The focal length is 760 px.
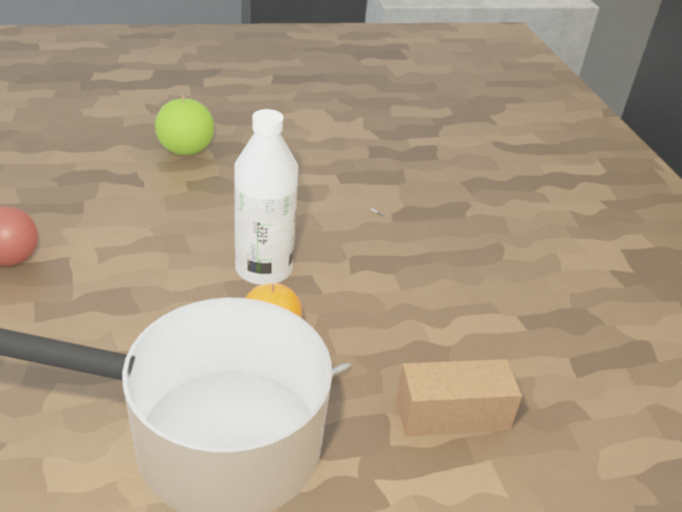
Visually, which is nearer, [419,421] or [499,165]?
[419,421]

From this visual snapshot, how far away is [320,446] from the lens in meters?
0.667

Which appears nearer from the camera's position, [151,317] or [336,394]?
[336,394]

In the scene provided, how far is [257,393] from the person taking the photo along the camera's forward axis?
2.388 ft

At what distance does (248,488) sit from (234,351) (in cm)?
16.3

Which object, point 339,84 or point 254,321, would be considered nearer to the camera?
point 254,321

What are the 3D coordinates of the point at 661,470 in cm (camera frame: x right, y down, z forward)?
(29.4, 19.7, 70.1)

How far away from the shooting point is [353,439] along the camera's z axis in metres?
0.700

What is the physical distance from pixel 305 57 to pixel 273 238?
2.006 ft

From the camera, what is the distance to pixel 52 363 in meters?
0.619

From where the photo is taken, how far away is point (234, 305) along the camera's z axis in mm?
697

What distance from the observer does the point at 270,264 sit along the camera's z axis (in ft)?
2.760

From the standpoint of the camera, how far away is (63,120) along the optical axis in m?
1.100

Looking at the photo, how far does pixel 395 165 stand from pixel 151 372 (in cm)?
52.3

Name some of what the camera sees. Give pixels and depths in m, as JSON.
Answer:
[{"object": "pot", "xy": [213, 400], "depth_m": 0.717}, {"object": "bottle", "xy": [265, 203], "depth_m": 0.789}, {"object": "box", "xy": [457, 397], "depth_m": 0.684}]

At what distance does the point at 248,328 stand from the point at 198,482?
0.165 metres

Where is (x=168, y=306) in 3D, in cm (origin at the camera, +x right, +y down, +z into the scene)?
(-18.5, 5.4, 81.7)

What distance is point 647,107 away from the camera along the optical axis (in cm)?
257.3
